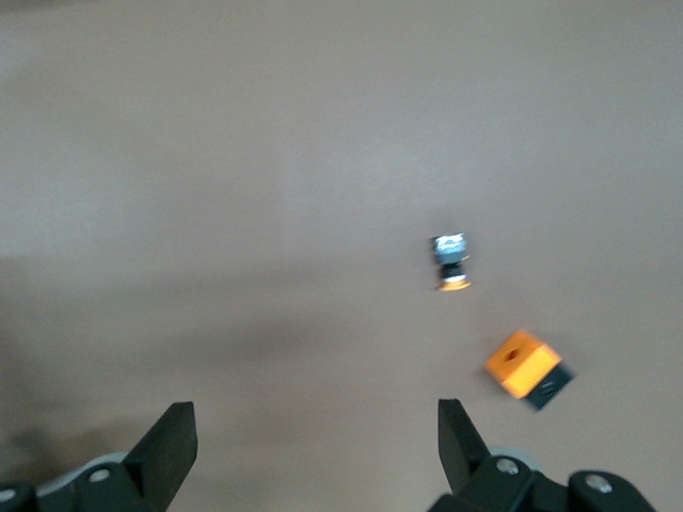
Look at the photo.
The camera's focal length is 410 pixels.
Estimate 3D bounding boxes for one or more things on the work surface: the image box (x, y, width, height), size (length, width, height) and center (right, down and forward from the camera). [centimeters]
- orange and black block: [486, 330, 87, 80]; [7.9, 7.5, 7.4]; [25.8, 15.6, 57.3] cm
- small toy figure: [432, 233, 39, 58]; [7.7, 4.4, 2.4]; [15.4, 0.8, 58.2] cm

